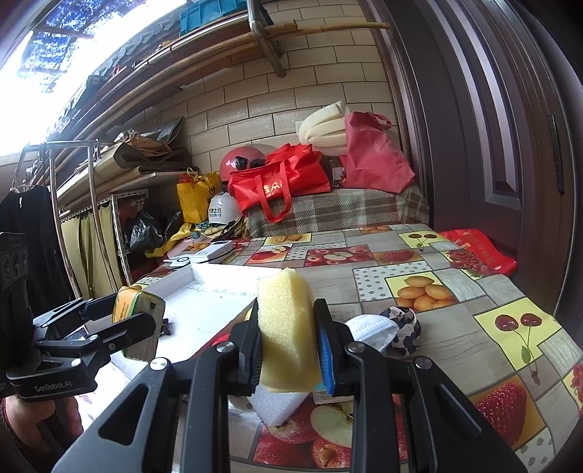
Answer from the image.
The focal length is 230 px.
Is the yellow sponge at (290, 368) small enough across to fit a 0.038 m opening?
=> yes
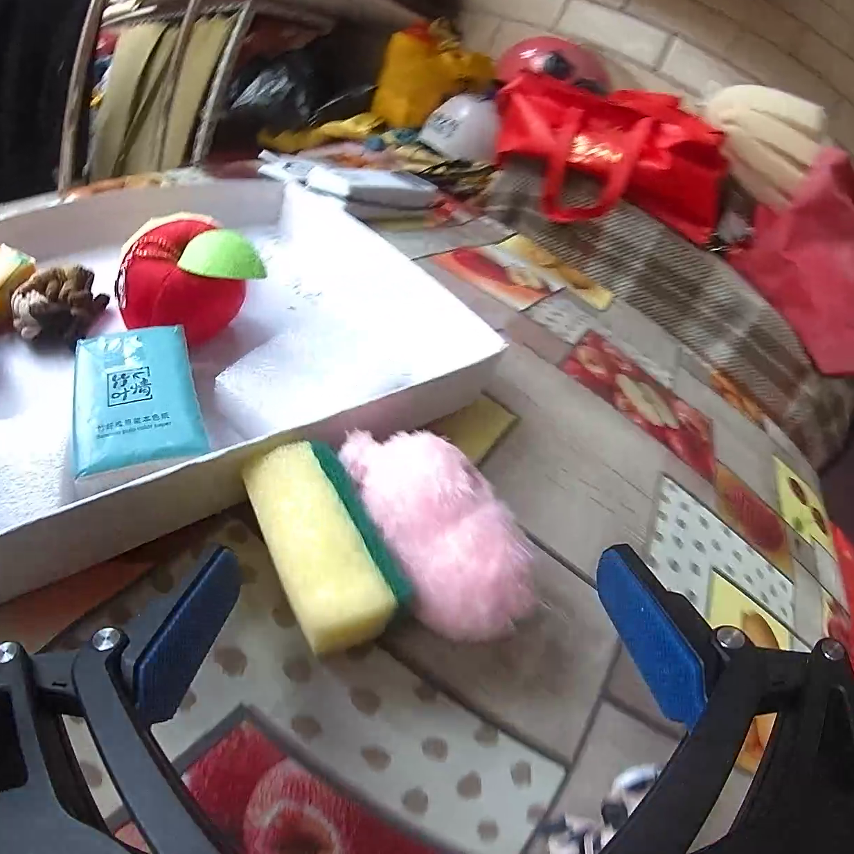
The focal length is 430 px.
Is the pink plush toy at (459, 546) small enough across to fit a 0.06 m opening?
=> yes
